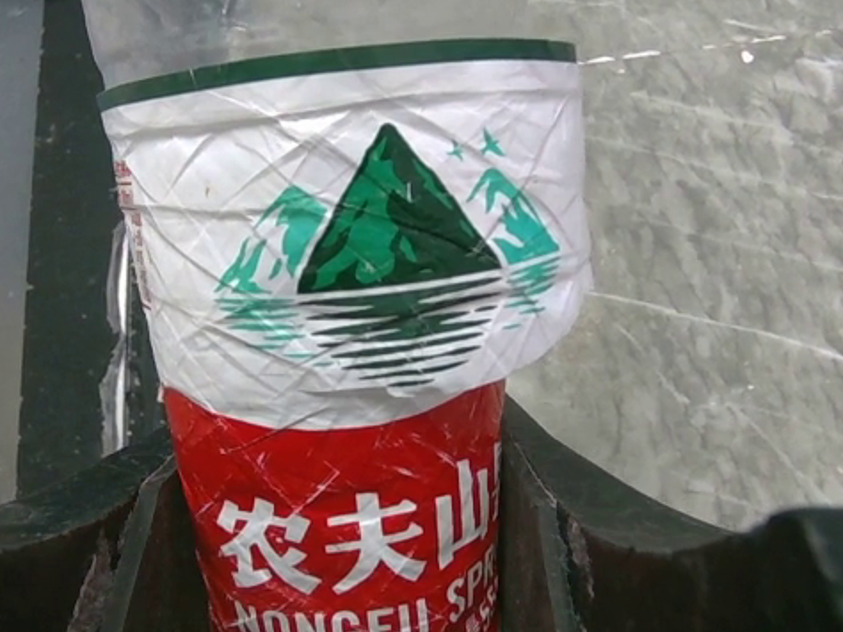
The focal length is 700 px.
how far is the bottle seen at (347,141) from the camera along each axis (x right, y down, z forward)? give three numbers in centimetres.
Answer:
(-0.4, -1.6, 6.7)
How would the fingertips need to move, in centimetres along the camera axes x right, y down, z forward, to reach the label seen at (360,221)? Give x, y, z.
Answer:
(0.3, -2.7, -8.0)
